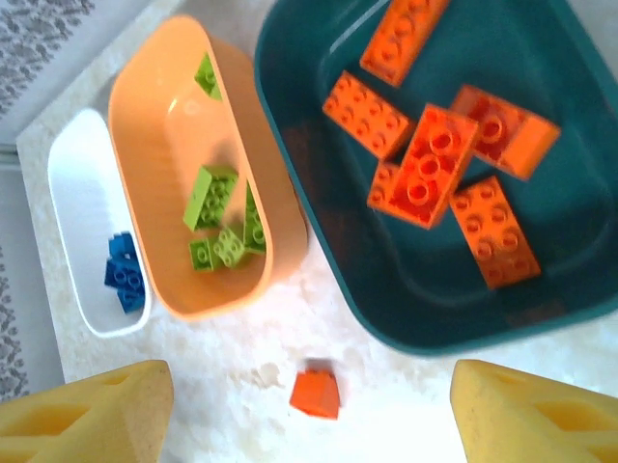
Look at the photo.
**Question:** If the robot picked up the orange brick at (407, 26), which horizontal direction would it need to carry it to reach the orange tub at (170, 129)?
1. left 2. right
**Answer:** 1.

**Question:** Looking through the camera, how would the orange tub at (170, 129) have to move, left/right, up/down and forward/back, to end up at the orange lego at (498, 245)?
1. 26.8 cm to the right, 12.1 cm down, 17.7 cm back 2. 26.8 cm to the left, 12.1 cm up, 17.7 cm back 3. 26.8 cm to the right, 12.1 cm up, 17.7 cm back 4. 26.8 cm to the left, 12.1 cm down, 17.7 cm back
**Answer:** 1.

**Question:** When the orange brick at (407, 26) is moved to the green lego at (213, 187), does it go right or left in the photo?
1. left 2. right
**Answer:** 1.

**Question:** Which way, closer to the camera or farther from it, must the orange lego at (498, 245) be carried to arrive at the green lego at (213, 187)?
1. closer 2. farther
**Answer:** 2.

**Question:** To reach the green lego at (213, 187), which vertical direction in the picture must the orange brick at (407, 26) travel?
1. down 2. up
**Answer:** 1.

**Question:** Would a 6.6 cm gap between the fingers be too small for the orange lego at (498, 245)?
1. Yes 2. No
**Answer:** 2.

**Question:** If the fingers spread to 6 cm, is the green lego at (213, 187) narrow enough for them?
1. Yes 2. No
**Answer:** 1.

